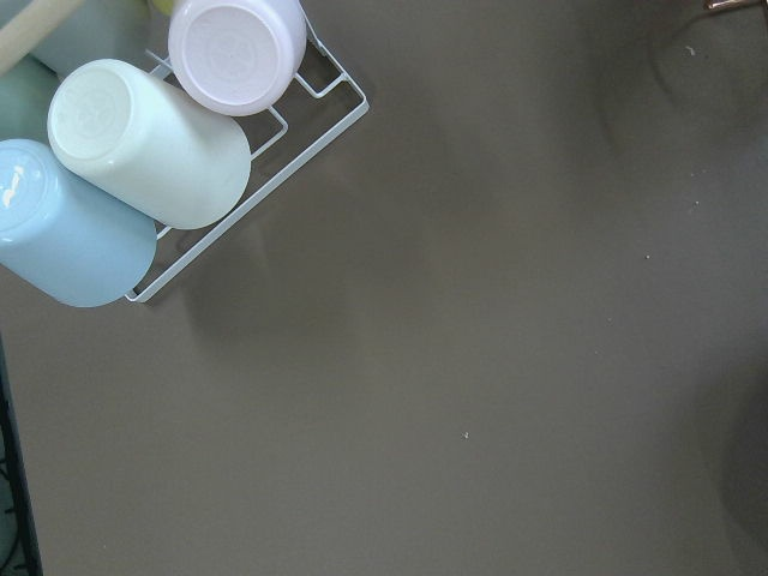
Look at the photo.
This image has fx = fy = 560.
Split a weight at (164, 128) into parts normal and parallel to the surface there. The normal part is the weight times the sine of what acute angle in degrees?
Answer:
Approximately 23°.
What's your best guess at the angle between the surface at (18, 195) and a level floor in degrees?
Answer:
Approximately 12°.
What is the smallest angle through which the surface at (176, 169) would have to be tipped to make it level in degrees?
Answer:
Approximately 73°.
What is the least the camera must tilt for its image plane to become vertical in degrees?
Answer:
Approximately 81°.
